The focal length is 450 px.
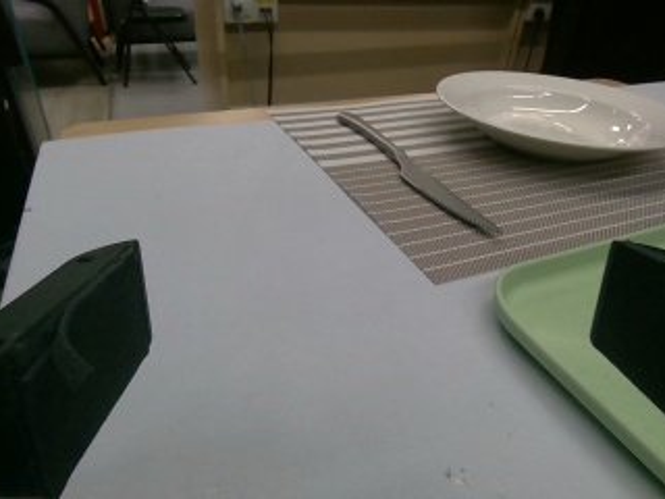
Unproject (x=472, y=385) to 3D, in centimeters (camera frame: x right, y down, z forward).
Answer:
(5.8, 5.6, 18.7)

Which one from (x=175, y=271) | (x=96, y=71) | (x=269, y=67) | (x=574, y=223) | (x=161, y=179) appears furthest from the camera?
(x=96, y=71)

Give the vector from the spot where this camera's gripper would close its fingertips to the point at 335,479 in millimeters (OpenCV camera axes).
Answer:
(-6, 76, 41)

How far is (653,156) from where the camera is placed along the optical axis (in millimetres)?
412

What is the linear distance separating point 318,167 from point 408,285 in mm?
152

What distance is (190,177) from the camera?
1.079ft

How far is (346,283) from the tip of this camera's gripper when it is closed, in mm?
128

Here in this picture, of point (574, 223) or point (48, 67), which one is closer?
point (574, 223)

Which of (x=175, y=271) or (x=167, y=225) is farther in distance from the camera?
(x=167, y=225)

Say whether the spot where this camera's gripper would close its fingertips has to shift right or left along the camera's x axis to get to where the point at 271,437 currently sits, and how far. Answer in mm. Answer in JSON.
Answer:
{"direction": "left", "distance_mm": 30}

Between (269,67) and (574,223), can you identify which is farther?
(269,67)

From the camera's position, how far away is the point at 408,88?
71.72 inches

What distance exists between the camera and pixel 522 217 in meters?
0.306

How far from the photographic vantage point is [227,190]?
0.316m

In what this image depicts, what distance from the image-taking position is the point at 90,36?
294.7 centimetres

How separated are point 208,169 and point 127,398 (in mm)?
205

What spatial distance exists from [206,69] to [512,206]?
1.655m

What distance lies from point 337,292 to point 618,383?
5.05 inches

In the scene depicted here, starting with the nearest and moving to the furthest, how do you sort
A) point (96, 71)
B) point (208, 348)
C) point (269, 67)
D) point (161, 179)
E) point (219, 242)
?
point (208, 348) → point (219, 242) → point (161, 179) → point (269, 67) → point (96, 71)

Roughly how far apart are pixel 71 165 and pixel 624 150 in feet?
1.340

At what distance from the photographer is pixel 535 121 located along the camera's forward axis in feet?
1.492

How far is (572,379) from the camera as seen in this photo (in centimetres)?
17.7

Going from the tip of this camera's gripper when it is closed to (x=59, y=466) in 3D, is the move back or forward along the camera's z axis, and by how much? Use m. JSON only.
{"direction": "back", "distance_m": 0.050}

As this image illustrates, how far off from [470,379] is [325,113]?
34.4cm

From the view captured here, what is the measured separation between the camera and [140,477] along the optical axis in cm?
15.1

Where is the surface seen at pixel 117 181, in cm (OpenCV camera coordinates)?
(-15.5, -4.9, 32.0)

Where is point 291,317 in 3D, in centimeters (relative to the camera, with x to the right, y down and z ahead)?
(-2.0, 3.2, 21.6)
